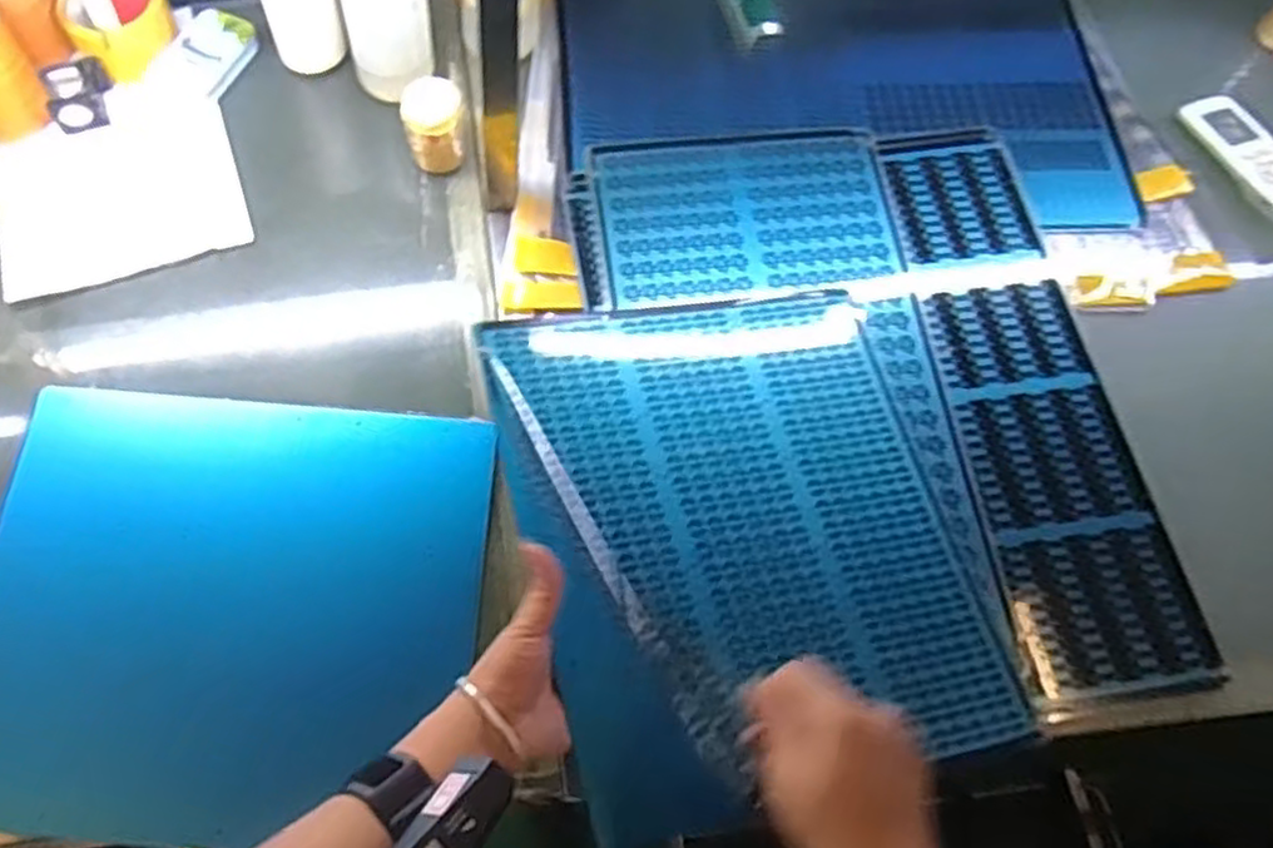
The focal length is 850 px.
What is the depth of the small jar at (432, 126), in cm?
75.8
